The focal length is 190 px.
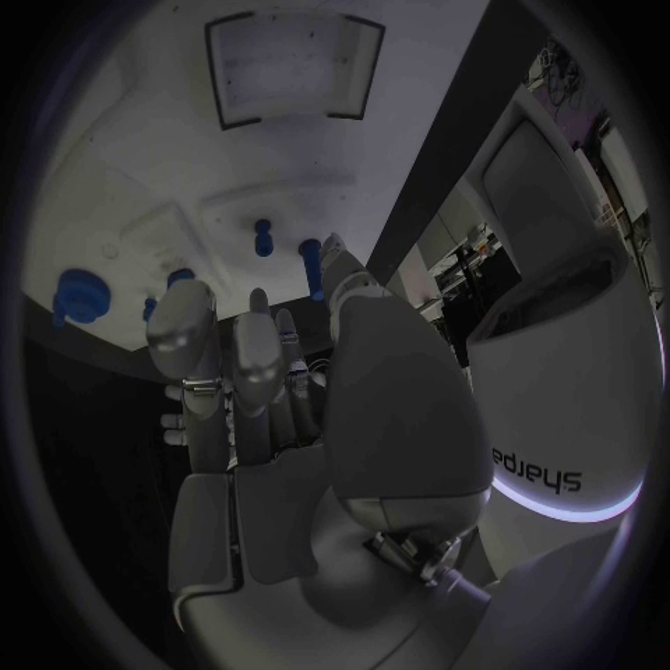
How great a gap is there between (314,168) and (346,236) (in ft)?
0.262

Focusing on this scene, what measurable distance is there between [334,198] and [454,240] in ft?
3.218

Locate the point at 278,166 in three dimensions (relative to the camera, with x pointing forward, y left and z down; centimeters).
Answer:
(9.8, 3.2, -8.4)

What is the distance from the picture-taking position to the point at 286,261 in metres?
0.178

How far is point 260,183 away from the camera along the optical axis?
0.103m

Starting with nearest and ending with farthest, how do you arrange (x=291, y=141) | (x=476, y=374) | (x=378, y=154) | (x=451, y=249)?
1. (x=291, y=141)
2. (x=378, y=154)
3. (x=476, y=374)
4. (x=451, y=249)

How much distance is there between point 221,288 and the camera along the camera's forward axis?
175mm

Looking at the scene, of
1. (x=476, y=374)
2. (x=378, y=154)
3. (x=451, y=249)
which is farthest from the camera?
(x=451, y=249)

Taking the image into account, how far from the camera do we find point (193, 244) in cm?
11.7

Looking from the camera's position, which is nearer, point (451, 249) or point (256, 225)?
point (256, 225)

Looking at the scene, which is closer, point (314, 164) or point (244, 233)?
point (314, 164)

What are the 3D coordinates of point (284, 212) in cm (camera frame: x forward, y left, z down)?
(12.5, 3.3, -7.1)

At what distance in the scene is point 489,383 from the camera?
0.153m

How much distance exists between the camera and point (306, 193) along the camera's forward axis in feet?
0.380

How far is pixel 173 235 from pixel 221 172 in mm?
54

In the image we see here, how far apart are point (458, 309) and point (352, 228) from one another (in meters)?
1.079

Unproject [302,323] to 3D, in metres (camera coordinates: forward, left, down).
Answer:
(0.358, 0.053, -0.017)

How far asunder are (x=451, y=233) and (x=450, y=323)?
1.364ft

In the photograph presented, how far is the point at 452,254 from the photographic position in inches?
33.72

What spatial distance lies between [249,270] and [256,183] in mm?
78

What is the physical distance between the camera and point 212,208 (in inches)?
3.95

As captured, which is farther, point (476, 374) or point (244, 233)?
point (476, 374)

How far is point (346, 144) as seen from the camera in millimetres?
98
